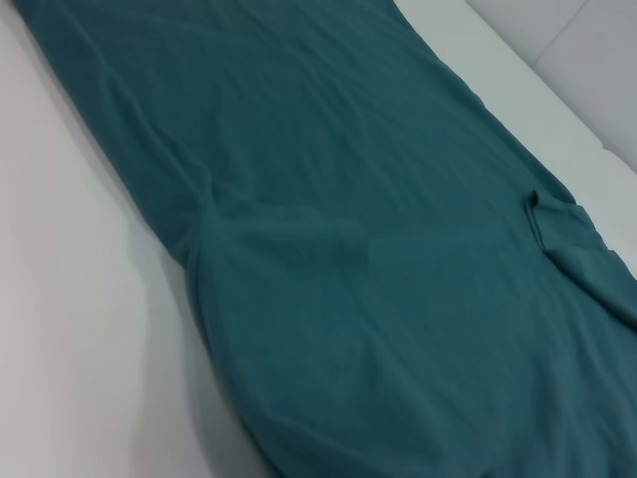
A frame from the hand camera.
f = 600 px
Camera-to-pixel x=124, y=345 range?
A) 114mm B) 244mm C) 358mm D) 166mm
B)

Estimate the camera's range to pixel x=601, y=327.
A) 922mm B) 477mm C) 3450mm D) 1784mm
B)

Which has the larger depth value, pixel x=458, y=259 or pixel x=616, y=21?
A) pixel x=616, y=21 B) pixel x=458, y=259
A)

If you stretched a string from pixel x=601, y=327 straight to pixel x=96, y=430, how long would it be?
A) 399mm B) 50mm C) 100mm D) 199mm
A)

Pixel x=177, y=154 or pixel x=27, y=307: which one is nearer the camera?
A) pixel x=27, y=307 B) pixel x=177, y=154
A)

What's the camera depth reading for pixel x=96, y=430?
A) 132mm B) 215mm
B)

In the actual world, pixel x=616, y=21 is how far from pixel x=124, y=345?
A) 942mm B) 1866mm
A)

